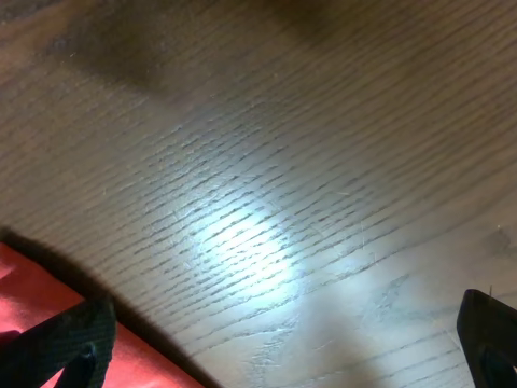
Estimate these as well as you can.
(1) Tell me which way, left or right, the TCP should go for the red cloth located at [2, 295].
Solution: left
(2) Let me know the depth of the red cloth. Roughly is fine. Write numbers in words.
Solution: sixteen centimetres
